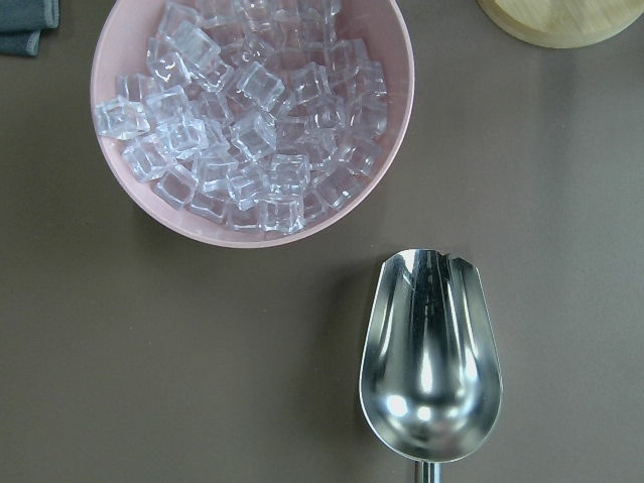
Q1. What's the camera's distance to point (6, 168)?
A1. 39.6 cm

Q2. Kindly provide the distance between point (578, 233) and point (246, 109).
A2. 26.6 cm

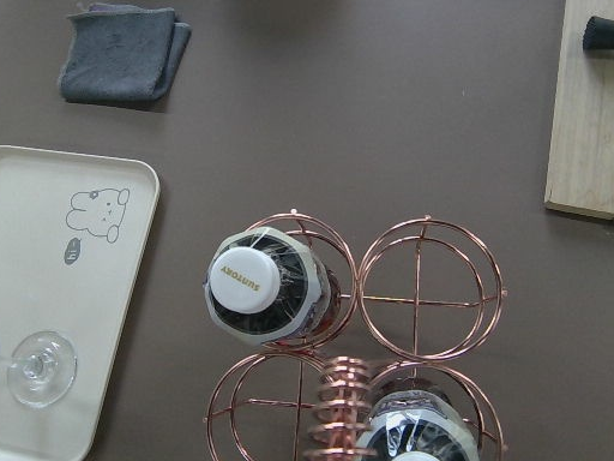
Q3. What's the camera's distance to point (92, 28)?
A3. 64.2 cm

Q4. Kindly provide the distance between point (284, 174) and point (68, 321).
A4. 25.7 cm

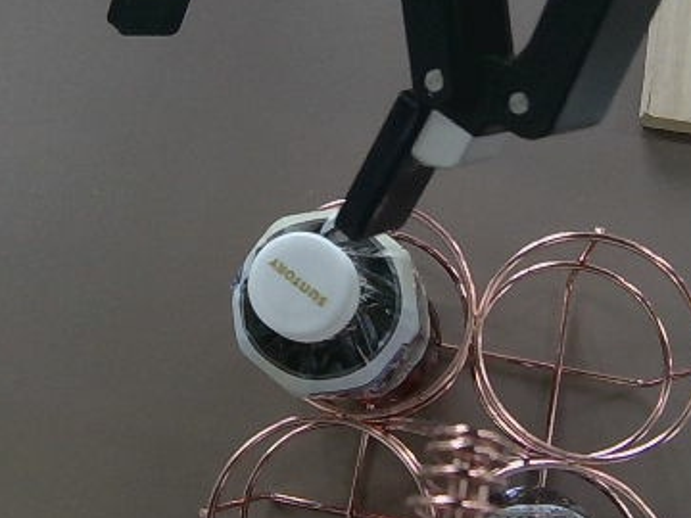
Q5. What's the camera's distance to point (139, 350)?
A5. 47.6 cm

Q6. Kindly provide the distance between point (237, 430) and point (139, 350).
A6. 6.8 cm

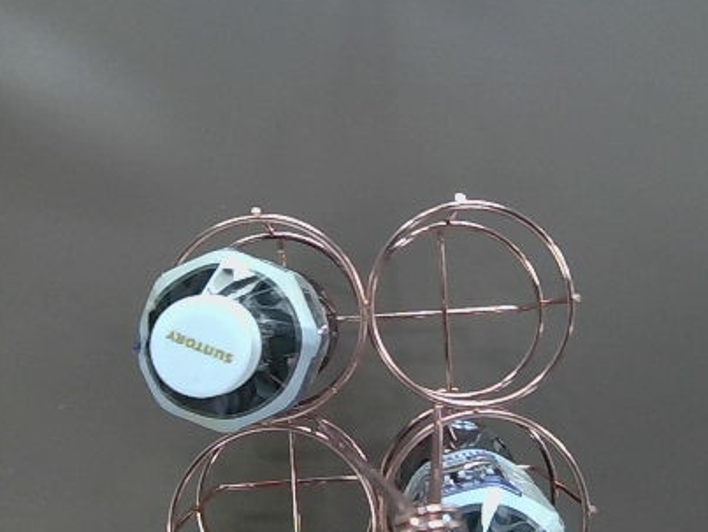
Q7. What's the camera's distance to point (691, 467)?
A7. 48.5 cm

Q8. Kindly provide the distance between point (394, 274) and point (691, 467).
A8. 21.4 cm

